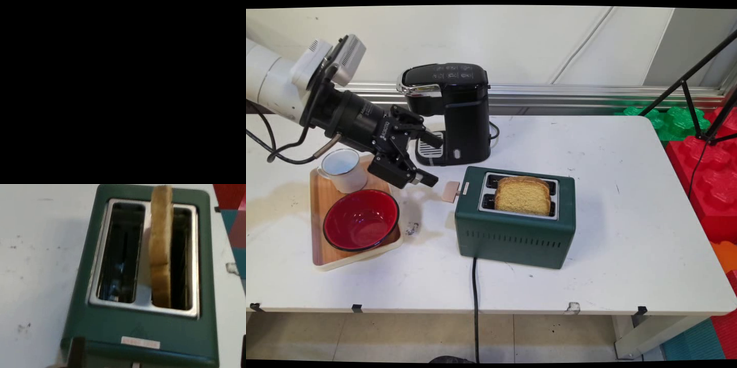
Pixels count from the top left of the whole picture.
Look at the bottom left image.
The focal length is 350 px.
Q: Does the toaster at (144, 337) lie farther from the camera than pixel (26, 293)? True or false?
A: False.
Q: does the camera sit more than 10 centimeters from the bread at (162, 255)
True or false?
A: True.
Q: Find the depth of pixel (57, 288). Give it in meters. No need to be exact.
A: 0.51 meters from the camera.
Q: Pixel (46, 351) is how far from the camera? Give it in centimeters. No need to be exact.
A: Close to 45 centimeters.
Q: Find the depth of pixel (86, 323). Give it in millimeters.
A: Around 290 millimeters.
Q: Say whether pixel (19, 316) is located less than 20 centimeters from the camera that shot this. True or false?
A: False.
